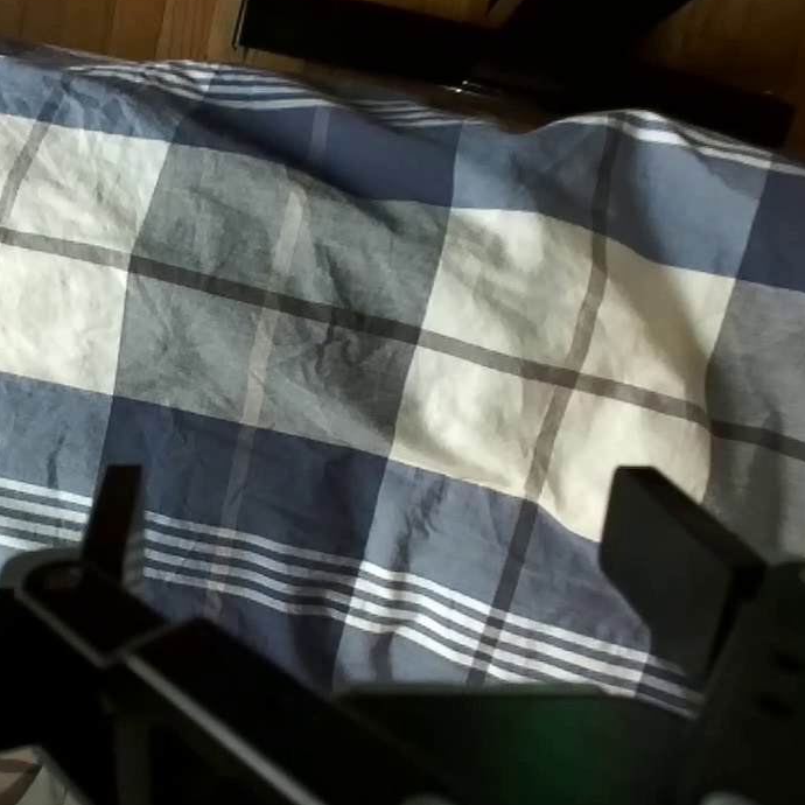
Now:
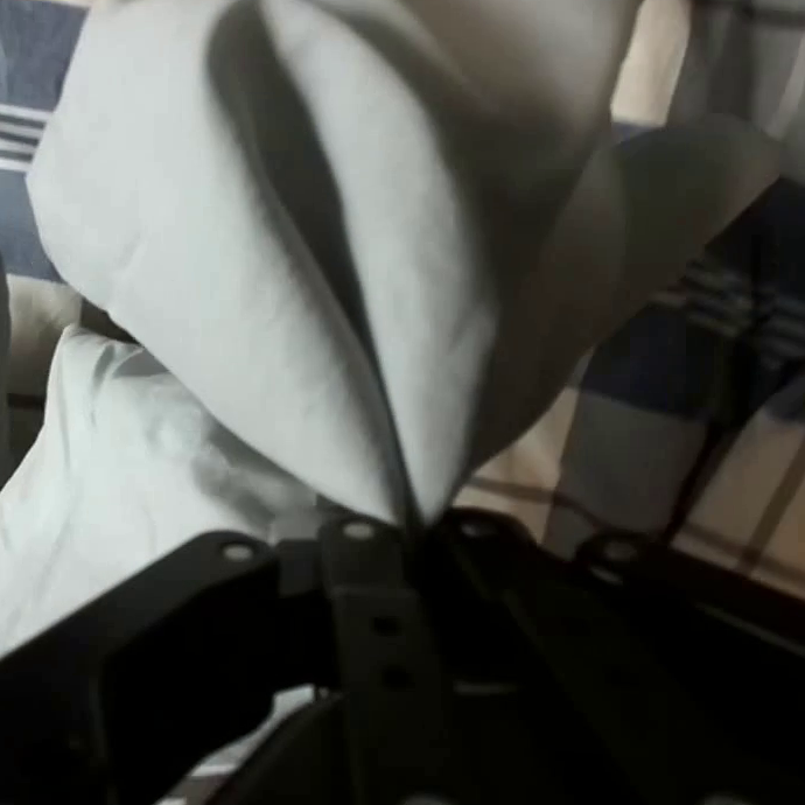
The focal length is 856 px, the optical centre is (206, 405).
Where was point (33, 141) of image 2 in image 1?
[20, 514]
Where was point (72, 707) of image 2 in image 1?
on the gripper
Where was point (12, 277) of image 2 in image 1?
out of view
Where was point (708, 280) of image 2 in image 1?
hidden
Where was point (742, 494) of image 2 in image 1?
out of view
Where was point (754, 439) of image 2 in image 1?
out of view
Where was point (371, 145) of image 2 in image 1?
out of view
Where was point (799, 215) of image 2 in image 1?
out of view
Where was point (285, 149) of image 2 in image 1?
out of view
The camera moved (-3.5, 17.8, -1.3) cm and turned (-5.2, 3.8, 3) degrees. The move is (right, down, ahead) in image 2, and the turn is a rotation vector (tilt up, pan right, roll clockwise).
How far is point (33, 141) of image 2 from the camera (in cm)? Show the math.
Match in image 1: (20, 514)
Lens distortion: small
With the camera's turn undone = (20, 514) rotated by (5.2, -3.8, -3) degrees = (-35, 448)
Disparity in y = 448 − 141 = 307 px
Pixels from centre = 448 − 405 = 43 px
Depth = (focal length × move down − pixels from centre × move ahead) ÷ disparity = (856 × 17.8 − 43 × (-1.3)) ÷ 307 = (15236.8 − (-55.9)) ÷ 307 = 15292.7 ÷ 307 = 49.8 cm
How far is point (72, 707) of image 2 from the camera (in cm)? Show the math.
Match in image 1: it moves with the camera, so can't triangulate
Estimated depth ≈ 9.1 cm
